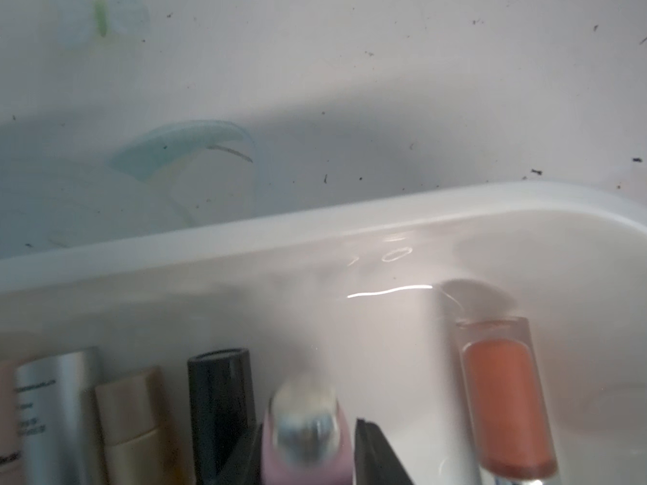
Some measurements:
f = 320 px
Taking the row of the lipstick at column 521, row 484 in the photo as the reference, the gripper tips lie above it.
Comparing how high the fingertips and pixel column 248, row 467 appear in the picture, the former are higher.
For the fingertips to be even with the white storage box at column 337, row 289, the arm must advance 4 cm.
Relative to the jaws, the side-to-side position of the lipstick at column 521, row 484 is 7 cm right.
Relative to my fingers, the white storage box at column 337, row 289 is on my right.
